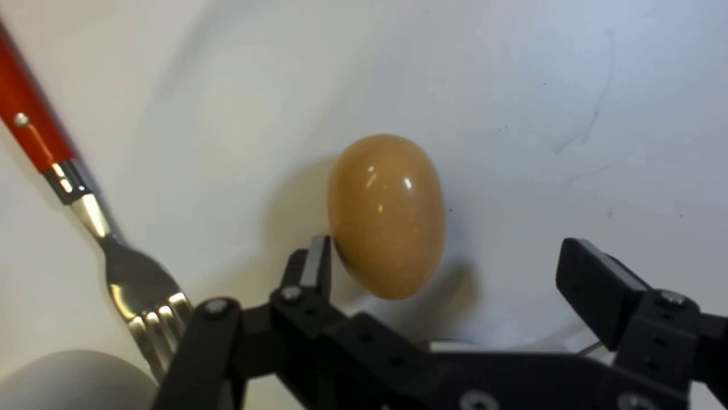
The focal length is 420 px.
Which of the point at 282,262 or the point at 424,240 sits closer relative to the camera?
the point at 424,240

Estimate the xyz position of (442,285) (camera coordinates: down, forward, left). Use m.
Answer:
(0.036, 0.188, -0.035)

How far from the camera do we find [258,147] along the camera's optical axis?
0.578 ft

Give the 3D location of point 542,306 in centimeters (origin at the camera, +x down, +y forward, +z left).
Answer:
(4.6, 19.2, -8.2)

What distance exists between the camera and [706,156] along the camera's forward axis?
187 millimetres

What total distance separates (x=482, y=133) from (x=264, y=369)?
0.13 metres

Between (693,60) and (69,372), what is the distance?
0.951ft

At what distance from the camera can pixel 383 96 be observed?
0.578 feet

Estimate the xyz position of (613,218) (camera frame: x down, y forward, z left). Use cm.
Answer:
(0.5, 18.9, -11.2)

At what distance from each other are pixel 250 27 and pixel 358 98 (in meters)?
0.05

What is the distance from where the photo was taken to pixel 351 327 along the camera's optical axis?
0.10m

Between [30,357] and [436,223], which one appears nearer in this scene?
[436,223]

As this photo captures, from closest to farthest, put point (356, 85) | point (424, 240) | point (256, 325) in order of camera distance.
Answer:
1. point (256, 325)
2. point (424, 240)
3. point (356, 85)

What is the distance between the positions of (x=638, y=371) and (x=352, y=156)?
10.1cm

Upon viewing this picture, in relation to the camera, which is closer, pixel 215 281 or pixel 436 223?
pixel 436 223

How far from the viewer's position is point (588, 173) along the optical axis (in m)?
0.18

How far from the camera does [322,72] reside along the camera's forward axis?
173 mm

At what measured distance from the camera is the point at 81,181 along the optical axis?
17.0 centimetres

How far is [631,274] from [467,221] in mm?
68

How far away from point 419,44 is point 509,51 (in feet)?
0.13

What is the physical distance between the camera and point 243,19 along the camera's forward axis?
0.555ft

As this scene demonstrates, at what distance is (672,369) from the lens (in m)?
0.08

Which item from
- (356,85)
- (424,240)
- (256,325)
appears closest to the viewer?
(256,325)
